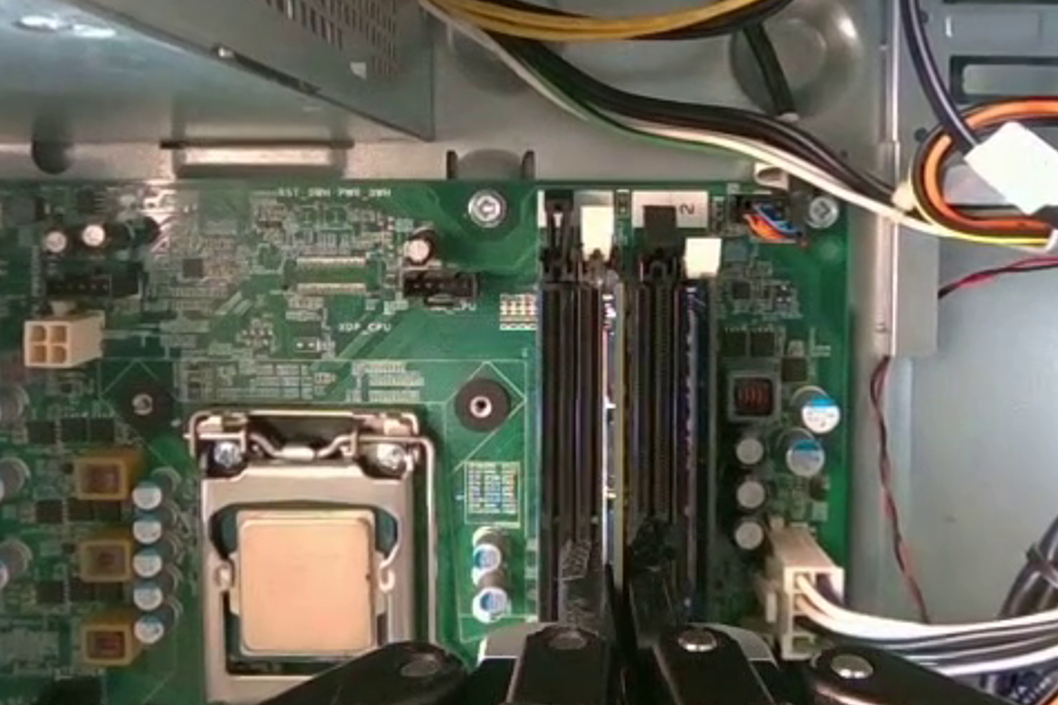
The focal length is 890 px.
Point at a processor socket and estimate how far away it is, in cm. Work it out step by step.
Location: (306, 581)
Opposite edges: (306, 509), (306, 657)
Span in pixels = 657 - 509 = 148 px
True span ~ 3.3 cm
Distance from the camera = focal length * true span / span in pixels = 890 * 3.3 / 148 = 19.8 cm
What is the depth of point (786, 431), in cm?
18.9
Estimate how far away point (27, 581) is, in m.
0.20
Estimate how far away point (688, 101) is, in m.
0.20
